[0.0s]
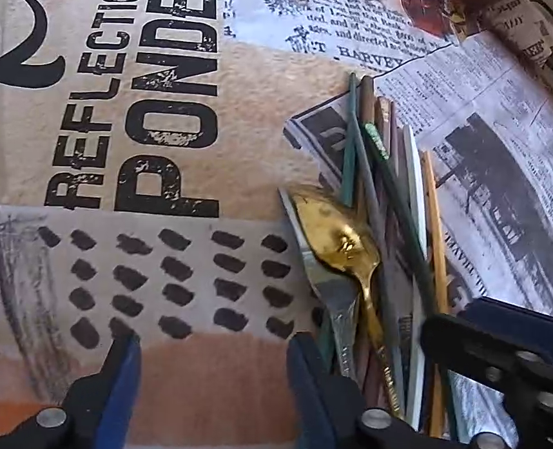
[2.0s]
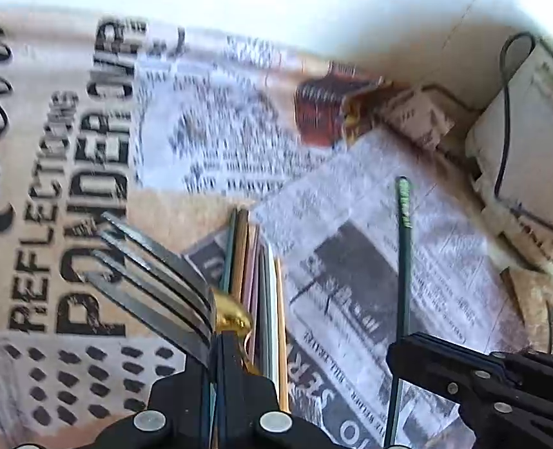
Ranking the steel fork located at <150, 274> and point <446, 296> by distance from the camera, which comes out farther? Point <446, 296>
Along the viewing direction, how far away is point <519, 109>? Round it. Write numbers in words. Thirty-seven centimetres
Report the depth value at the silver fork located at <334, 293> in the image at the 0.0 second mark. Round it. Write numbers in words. Fifteen centimetres
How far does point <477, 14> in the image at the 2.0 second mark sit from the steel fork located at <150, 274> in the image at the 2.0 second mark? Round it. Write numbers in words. Forty-seven centimetres
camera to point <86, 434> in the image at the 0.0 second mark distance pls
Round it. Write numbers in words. Seven centimetres
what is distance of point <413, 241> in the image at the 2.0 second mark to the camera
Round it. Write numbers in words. Thirty-five centimetres
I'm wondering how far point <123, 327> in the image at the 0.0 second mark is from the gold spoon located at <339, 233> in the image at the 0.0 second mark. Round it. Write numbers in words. Nine centimetres
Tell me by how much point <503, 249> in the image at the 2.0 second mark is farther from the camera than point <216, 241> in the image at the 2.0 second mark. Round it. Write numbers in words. Fourteen centimetres
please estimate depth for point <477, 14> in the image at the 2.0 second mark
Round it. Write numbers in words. Thirty-eight centimetres
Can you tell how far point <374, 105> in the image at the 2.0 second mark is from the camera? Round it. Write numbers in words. Forty-five centimetres
